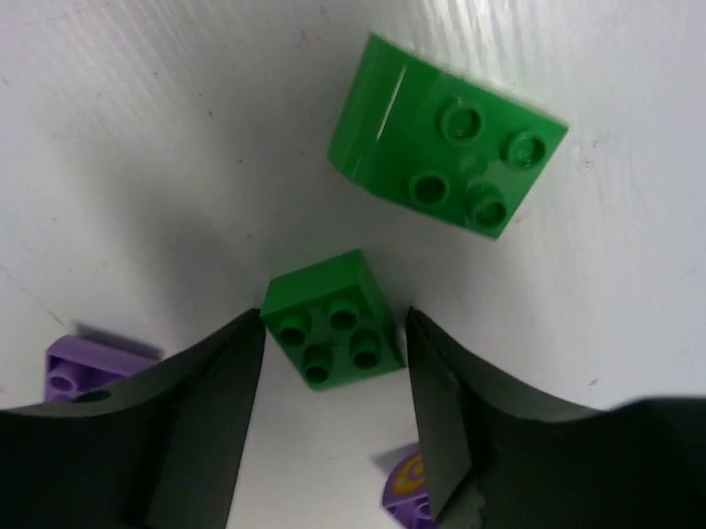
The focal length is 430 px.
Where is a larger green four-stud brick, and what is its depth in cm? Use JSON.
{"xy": [447, 138], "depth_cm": 9.3}
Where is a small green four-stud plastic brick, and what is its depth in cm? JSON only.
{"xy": [333, 331], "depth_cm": 12.5}
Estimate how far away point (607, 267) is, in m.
0.136
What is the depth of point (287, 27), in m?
0.101
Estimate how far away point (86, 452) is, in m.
0.052
